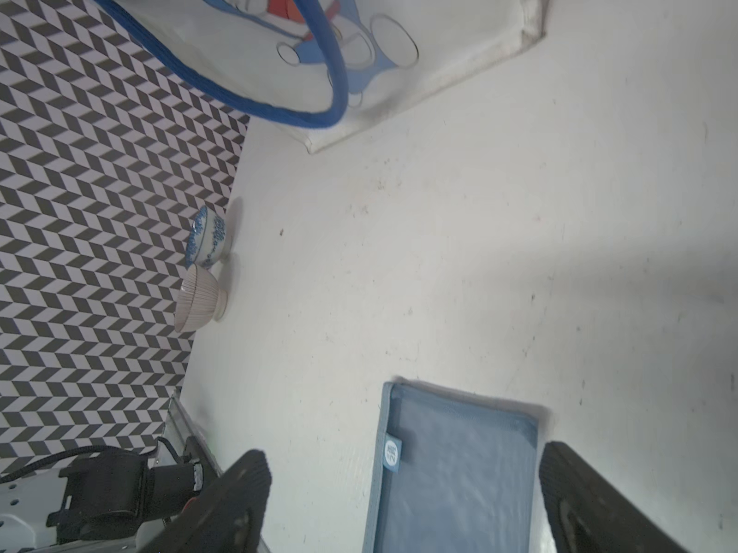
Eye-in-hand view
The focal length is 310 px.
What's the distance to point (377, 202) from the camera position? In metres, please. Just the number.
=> 0.309
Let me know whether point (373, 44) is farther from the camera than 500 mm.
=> no
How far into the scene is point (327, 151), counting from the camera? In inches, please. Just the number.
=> 16.3
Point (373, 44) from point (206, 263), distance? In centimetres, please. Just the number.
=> 46.0
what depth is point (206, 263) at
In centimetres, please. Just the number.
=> 57.5
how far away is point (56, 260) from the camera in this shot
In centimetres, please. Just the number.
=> 55.1
